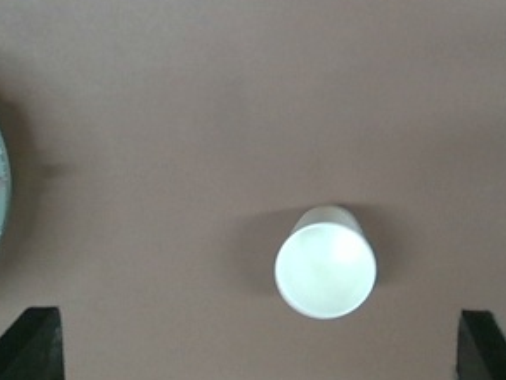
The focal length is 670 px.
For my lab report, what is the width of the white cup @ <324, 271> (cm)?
7.7 centimetres
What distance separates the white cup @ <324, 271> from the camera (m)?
0.518 metres
